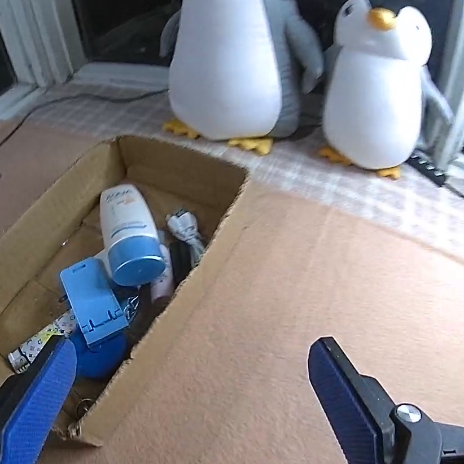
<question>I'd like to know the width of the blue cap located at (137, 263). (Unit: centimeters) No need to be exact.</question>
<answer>Maybe 4 centimeters.</answer>
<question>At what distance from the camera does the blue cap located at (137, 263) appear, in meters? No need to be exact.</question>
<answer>Looks like 0.26 meters.</answer>
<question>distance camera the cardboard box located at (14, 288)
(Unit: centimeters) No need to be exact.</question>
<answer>Maybe 30 centimeters.</answer>
